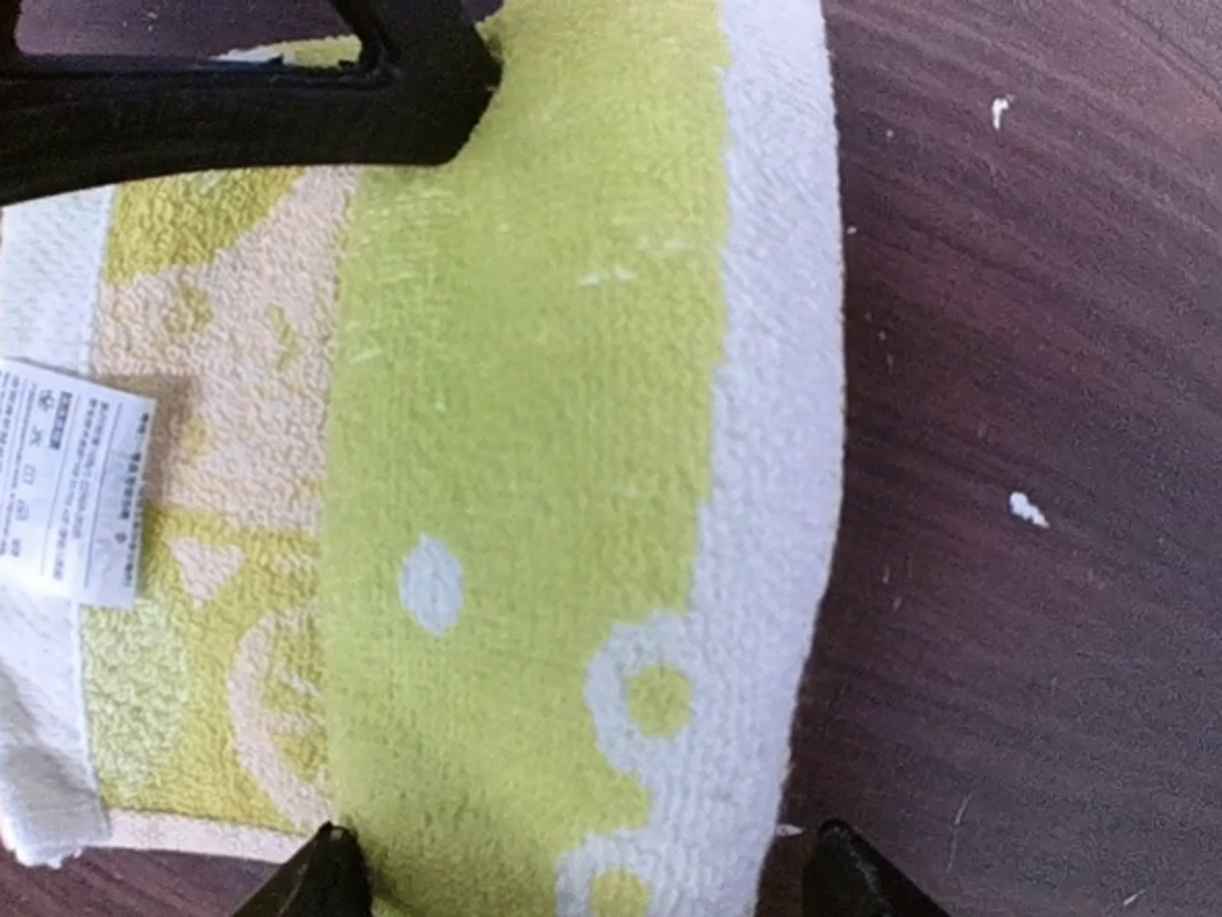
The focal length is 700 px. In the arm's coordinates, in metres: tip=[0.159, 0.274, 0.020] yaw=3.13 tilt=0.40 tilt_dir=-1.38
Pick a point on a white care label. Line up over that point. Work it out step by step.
White care label: at (58, 449)
Where the gripper would land: (583, 866)
Error right in the image ~ -0.083 m
Error up in the image ~ 0.063 m
Image right, in the arm's axes = (cos(yaw), sin(yaw)) = (cos(3.13), sin(3.13)) = (-1.000, 0.012)
Image up, in the arm's axes = (-sin(yaw), cos(yaw)) = (-0.012, -1.000)
Move = error right * image right + error up * image up = -0.083 * (-1.000, 0.012) + 0.063 * (-0.012, -1.000) = (0.082, -0.064) m
Goal = tip + move = (0.159, 0.274) + (0.082, -0.064) = (0.241, 0.210) m
Length of the move = sqrt(0.082**2 + (-0.064)**2) = 0.104 m
Lined up before moving (within 0.02 m)? 0.104 >= 0.02, so no
